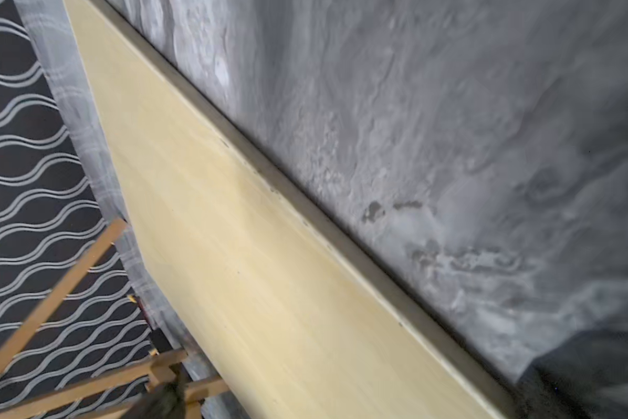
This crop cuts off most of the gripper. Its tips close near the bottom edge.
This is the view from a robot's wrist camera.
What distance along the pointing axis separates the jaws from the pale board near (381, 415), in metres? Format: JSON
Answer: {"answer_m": 0.030}
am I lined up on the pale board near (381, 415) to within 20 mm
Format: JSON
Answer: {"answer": false}
